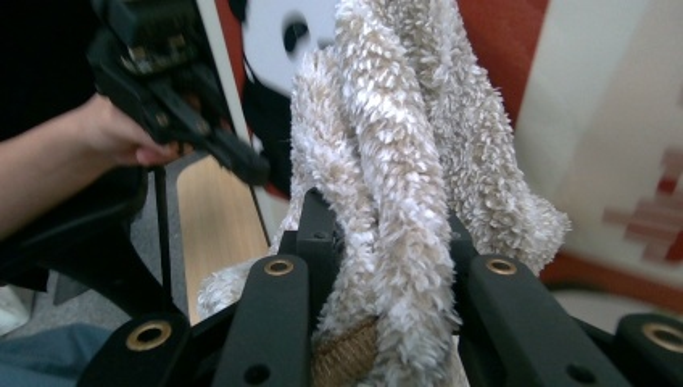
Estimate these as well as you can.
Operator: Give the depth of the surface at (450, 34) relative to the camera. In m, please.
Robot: Approx. 0.085 m
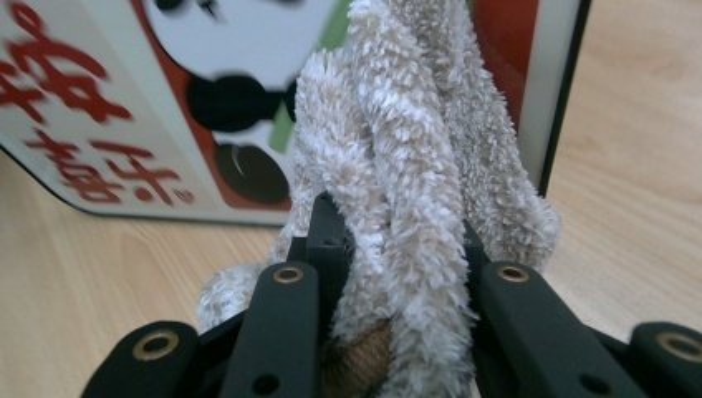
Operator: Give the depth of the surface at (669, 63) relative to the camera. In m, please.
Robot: Approx. 0.188 m
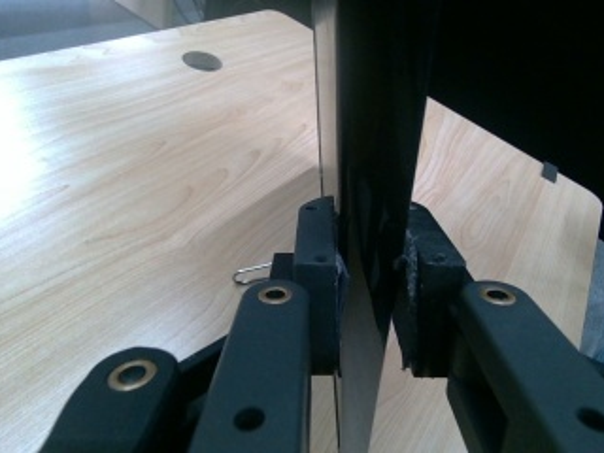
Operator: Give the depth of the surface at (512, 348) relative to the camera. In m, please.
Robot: Approx. 0.059 m
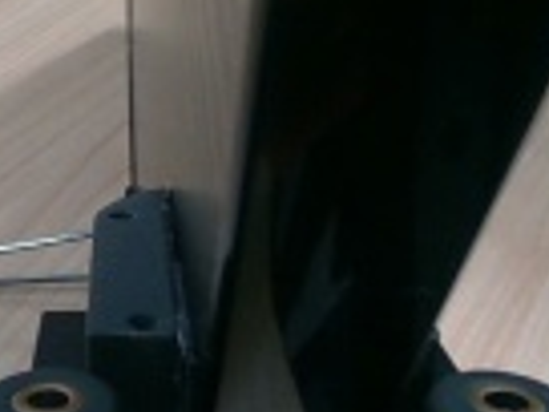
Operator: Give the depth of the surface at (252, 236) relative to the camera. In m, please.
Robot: Approx. 0.062 m
